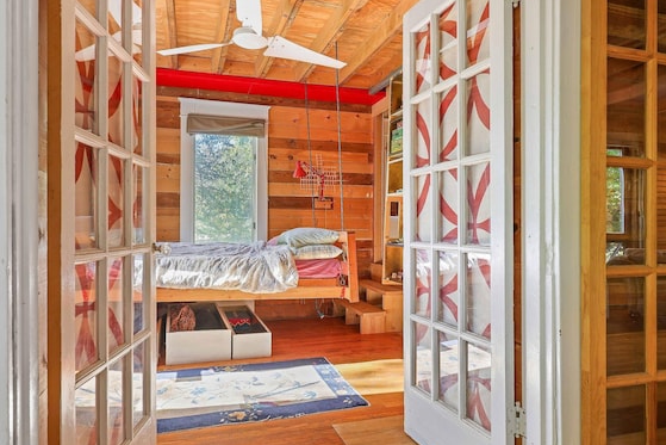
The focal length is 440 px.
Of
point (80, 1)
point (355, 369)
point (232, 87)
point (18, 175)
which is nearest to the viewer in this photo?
point (18, 175)

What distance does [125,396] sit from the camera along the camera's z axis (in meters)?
1.50

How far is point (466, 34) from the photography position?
1816mm

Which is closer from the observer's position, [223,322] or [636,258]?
[636,258]

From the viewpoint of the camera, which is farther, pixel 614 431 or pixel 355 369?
pixel 355 369

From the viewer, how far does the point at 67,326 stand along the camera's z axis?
1.06 metres

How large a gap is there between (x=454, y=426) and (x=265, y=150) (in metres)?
3.85

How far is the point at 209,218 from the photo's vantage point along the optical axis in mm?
4847

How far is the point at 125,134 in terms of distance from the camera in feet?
5.02

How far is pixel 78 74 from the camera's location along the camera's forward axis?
1191mm

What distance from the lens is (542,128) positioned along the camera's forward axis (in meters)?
1.40

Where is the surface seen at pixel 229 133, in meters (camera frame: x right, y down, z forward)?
(-1.15, -0.99, 4.87)

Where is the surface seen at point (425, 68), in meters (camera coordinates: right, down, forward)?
(0.44, -0.73, 2.12)

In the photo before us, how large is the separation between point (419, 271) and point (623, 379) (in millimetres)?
912

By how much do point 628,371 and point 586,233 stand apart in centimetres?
49

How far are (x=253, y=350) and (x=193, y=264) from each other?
2.64 feet

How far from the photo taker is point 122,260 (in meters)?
1.48

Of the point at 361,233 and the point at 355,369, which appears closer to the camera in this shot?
the point at 355,369

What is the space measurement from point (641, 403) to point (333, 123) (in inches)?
172

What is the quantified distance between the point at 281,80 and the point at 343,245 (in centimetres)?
232

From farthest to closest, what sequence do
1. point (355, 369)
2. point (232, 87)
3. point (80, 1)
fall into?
point (232, 87), point (355, 369), point (80, 1)

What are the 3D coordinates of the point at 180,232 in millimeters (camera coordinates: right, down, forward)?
(-1648, 104, 4720)

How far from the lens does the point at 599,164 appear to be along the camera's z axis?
4.57 feet
